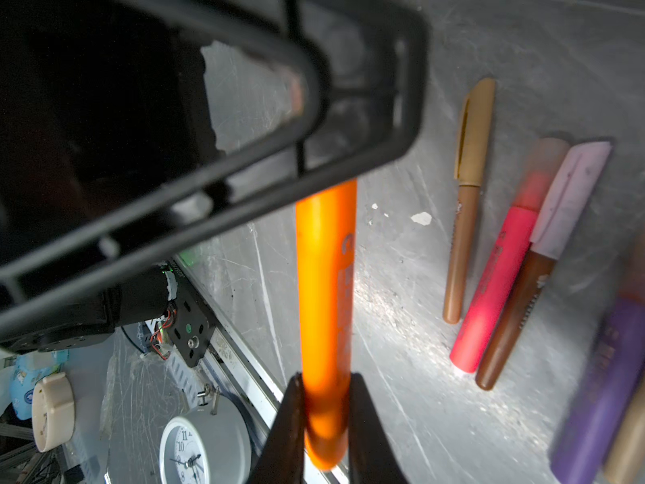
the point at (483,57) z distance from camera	16.6 centimeters.
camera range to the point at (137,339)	40.9 centimeters.
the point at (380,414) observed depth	20.7 centimeters.
